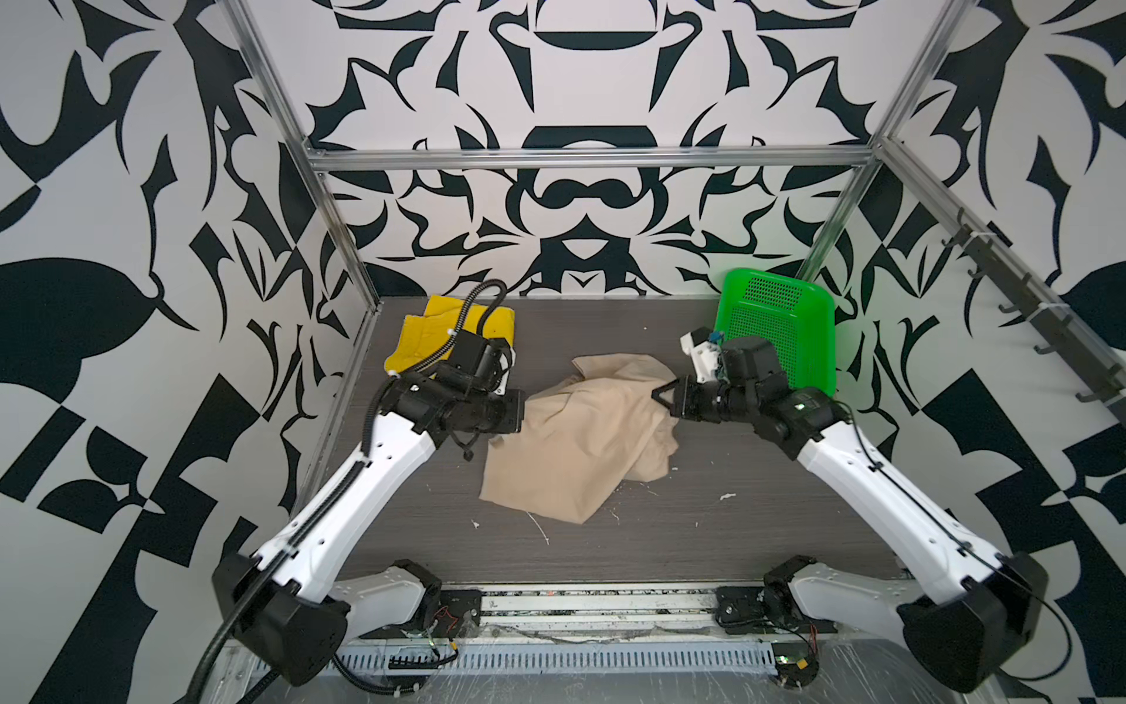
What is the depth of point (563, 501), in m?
0.86
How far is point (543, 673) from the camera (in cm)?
70.2
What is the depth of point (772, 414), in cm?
54.5
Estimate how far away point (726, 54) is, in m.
0.83
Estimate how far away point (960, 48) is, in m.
0.77
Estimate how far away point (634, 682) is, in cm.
69.6
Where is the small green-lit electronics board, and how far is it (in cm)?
(797, 666), 71.4 cm
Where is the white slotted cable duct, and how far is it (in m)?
(620, 654), 0.721 m
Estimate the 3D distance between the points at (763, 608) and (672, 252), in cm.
81.9
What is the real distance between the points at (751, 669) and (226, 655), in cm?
84.1
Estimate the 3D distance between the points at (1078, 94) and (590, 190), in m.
0.77
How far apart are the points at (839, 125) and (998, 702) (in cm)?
104.8
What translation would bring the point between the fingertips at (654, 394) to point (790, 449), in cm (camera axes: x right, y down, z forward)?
11.9, 4.0, -23.0
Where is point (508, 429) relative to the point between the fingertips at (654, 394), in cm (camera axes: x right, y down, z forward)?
-23.7, 3.9, -11.0
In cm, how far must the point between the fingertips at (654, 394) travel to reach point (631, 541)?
29.7
